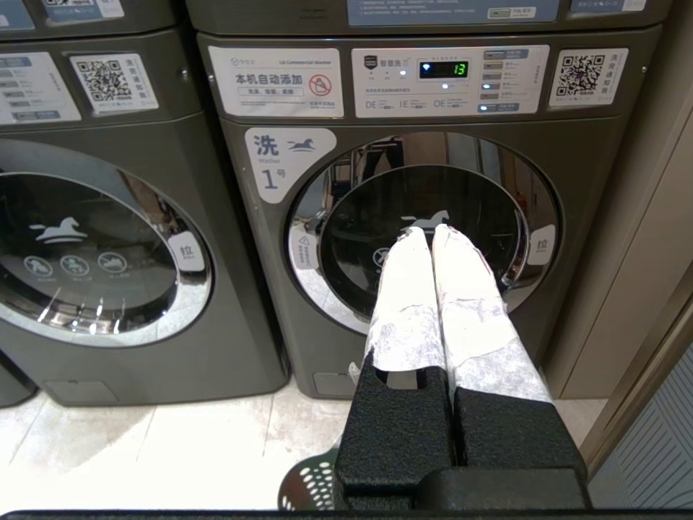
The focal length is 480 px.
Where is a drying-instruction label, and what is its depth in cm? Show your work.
Position in the image: (276, 81)
Endpoints: (216, 81), (341, 83)
Apparent size = √((341 - 216)² + (83 - 81)²) = 125 px
Physical size ≈ 18.7 cm
Distance from the camera = focal length × physical size / apparent size = 480 × 18.7 / 125 = 71.8 cm
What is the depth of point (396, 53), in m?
0.66
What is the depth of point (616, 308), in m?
1.07
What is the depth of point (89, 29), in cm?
65.2
